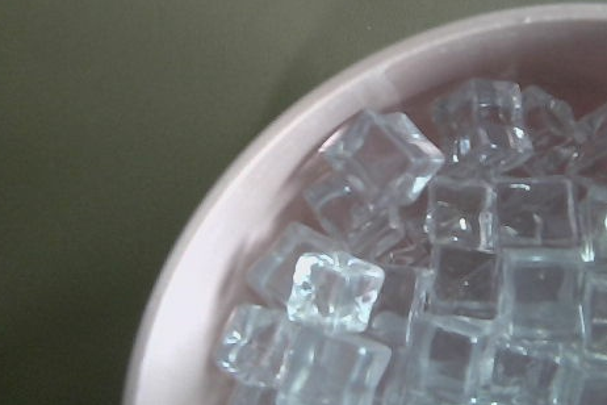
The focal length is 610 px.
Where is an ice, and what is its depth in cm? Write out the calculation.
Location: (334, 370)
Opposite edges: (287, 366), (374, 395)
Size in pixels = √((374 − 287)² + (395 − 366)²) = 92 px
True size ≈ 2.6 cm
Depth = focal length × true size / size in pixels = 610 × 2.6 / 92 = 17.2 cm
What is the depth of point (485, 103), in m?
0.176
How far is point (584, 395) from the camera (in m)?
0.172
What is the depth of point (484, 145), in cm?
17.6
